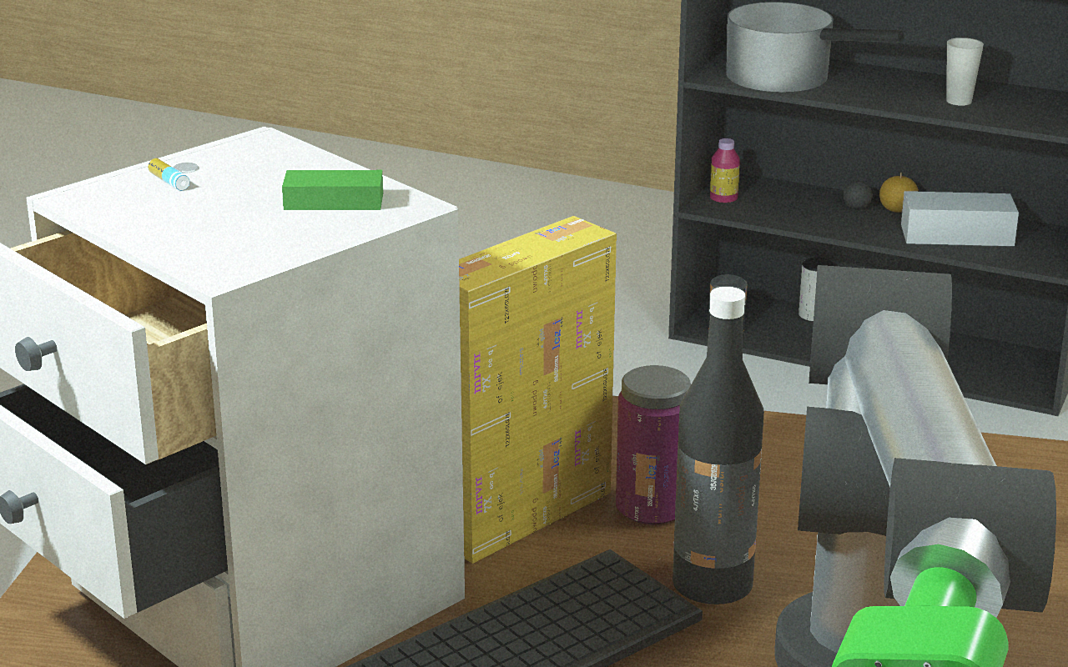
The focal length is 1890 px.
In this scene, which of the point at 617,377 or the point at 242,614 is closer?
the point at 242,614

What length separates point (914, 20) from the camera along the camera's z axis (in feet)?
11.93

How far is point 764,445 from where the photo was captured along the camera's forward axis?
201.9 centimetres

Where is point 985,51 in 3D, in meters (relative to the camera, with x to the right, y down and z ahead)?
(0.859, -0.537, 3.603)

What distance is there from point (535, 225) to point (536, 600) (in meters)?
2.70

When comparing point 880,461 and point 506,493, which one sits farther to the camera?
point 506,493

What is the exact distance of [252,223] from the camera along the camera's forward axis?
156.1 cm

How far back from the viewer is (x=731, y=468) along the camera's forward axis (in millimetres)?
1692

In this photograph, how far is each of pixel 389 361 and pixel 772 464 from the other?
1.810ft

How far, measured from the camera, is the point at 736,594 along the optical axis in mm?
1758

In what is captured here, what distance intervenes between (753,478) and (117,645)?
1.941 ft

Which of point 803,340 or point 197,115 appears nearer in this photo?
point 803,340

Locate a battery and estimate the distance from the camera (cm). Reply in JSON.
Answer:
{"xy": [168, 174], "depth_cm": 162.6}

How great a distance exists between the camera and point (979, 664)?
1252 mm

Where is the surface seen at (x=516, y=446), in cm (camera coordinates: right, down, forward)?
(-1.6, 10.8, 180.4)

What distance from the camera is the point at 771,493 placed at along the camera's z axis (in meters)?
1.93

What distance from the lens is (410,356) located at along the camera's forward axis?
160.8 centimetres

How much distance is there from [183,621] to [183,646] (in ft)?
0.09
